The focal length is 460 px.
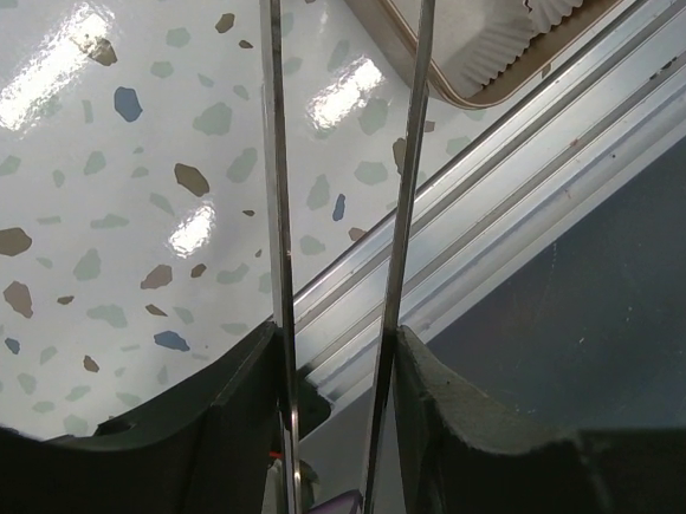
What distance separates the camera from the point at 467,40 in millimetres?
230

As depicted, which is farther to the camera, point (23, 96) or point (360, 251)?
point (360, 251)

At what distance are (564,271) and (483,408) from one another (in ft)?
0.845

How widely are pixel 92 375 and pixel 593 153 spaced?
333 mm

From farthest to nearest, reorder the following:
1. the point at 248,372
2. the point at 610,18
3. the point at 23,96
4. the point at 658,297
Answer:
the point at 658,297, the point at 610,18, the point at 23,96, the point at 248,372

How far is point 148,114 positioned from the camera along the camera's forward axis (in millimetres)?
225

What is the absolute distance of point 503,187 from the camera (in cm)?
27.4

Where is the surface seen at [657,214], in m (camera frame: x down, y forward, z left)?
(-0.029, 0.299, -0.211)

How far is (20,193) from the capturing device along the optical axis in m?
0.231

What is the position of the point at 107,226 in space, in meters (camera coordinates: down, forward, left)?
(-0.016, 0.246, 0.124)

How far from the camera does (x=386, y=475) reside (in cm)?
36.5

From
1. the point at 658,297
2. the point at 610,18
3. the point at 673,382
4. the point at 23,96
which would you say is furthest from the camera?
the point at 673,382

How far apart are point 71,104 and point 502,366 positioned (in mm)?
310

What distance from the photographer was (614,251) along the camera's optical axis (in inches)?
12.01

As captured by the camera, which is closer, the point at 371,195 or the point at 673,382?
the point at 371,195

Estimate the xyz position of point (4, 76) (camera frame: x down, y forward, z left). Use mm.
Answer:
(-81, 209, 151)

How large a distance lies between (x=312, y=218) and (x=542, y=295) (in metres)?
0.168

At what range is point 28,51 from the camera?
0.676ft

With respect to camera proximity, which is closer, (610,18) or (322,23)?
(322,23)

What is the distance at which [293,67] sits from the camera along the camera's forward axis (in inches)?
8.95

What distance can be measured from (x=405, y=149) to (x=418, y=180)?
0.022 meters

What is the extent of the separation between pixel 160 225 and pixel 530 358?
26.7 centimetres

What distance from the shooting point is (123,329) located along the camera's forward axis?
0.898ft
